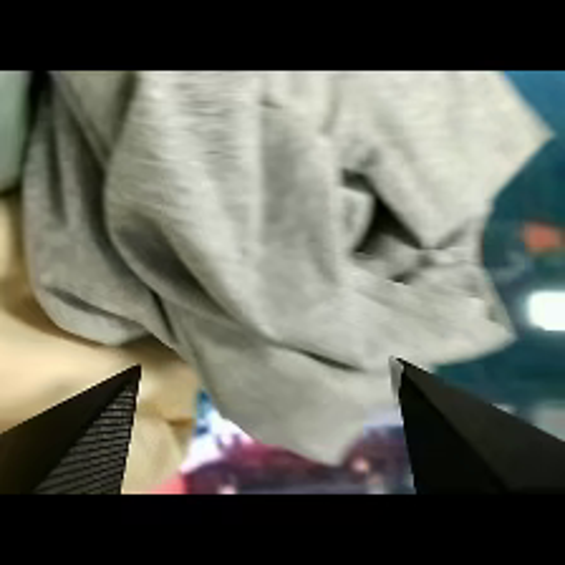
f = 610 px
depth reading for the spot at pixel (18, 276) ... 22 cm
the spot at pixel (94, 364) depth ... 22 cm
the spot at pixel (18, 276) to the spot at pixel (94, 364) dist ... 4 cm
